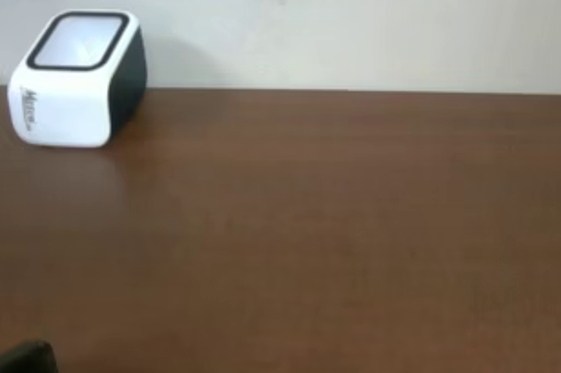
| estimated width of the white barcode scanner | 12.1cm |
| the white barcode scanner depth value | 49.6cm |
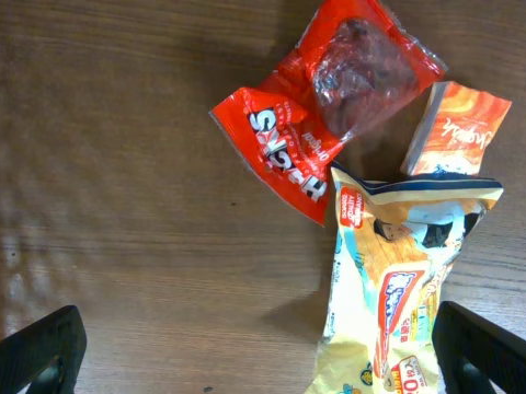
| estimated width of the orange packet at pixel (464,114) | 5.2cm |
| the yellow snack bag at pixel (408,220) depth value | 24.6cm |
